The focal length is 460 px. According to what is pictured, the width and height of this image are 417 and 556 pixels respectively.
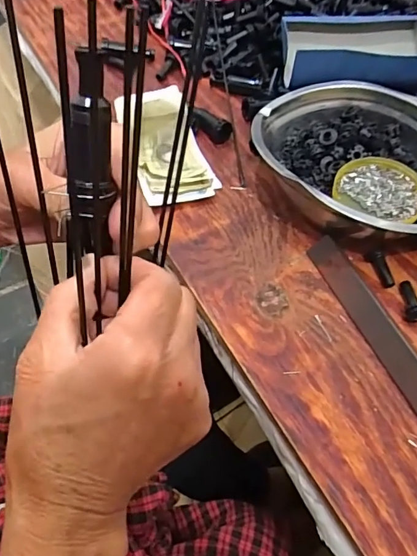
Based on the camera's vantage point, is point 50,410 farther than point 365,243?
No

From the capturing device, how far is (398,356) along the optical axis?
37.9 cm

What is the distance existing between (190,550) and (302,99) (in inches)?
19.48

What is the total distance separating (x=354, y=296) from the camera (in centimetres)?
41.1

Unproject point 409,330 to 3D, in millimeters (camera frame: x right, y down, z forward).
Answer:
(177, 46, 404)

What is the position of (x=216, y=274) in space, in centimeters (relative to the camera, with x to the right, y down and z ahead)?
(0.8, -0.3, 42.3)

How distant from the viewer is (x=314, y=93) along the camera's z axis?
0.504 metres

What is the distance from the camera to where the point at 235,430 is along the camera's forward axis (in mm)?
1102

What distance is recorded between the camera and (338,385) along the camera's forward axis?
1.212 ft

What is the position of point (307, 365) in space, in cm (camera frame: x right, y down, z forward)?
(8.1, 7.2, 37.6)

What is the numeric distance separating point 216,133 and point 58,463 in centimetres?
41.6

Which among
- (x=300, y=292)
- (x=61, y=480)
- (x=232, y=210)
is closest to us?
(x=61, y=480)

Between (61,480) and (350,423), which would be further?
(350,423)

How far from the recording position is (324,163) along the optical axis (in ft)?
1.599

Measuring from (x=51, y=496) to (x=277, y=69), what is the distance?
0.540 m

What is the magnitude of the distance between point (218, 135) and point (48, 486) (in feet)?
1.390

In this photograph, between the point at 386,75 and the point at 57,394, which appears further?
the point at 386,75

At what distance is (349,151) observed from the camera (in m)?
0.489

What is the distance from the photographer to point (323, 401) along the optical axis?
0.360 meters

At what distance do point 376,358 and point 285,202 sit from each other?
18.3 cm

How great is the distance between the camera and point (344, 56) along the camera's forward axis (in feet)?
1.625

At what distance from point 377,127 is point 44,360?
436mm

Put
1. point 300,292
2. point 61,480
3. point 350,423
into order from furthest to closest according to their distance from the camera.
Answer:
point 300,292
point 350,423
point 61,480
